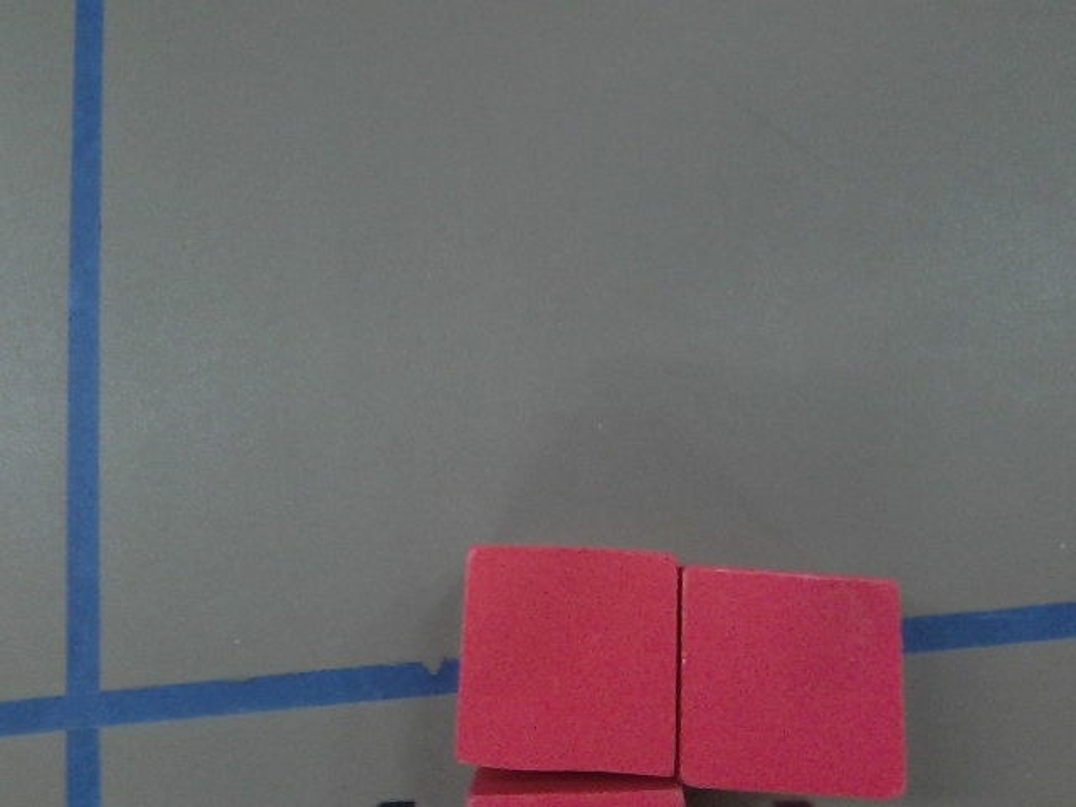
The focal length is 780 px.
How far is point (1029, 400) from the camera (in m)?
0.238
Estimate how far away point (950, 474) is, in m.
0.234
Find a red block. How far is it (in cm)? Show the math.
Pixel: (569, 629)
Edges: (565, 770), (574, 548)
Span in pixels = √((574 − 565)² + (770 − 548)²) = 222 px
True span ≈ 5.1 cm
Distance from the camera = focal length × true span ÷ span in pixels = 780 × 5.1 ÷ 222 = 17.9 cm
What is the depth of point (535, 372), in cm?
24.3
